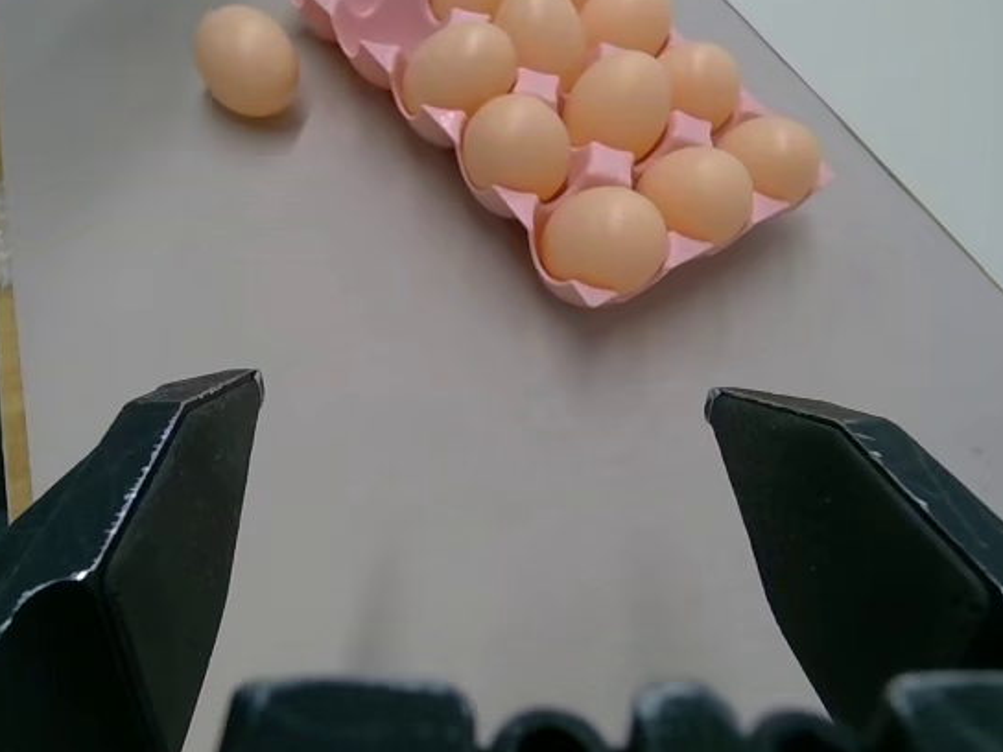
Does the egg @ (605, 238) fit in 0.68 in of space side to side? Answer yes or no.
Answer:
no
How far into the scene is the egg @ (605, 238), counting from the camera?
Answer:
0.238 m from the camera.
